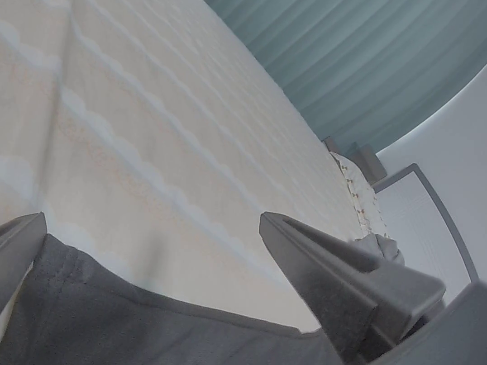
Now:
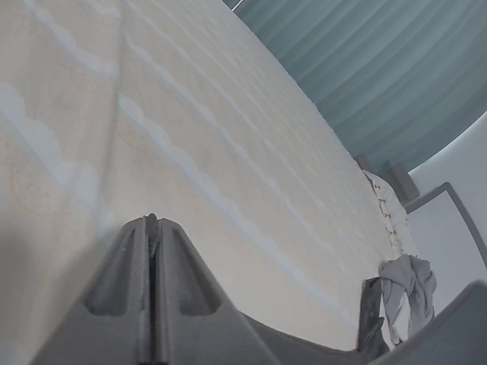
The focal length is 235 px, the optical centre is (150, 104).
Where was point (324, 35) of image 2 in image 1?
[292, 21]
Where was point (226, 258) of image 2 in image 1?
[171, 244]
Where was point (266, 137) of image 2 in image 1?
[223, 123]
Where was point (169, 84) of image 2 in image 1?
[118, 75]
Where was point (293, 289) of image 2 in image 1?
[246, 272]
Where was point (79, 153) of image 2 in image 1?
[16, 147]
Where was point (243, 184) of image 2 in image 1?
[193, 171]
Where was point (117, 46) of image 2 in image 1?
[63, 39]
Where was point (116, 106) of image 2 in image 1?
[57, 100]
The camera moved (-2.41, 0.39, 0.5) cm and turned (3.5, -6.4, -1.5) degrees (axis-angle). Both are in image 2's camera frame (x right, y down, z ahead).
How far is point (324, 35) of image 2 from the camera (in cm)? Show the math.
In image 1: (292, 21)
Lens distortion: too large to triangulate
Estimated depth: about 113.0 cm
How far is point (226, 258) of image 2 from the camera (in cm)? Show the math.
In image 1: (171, 244)
Lens distortion: too large to triangulate
Estimated depth: about 14.1 cm
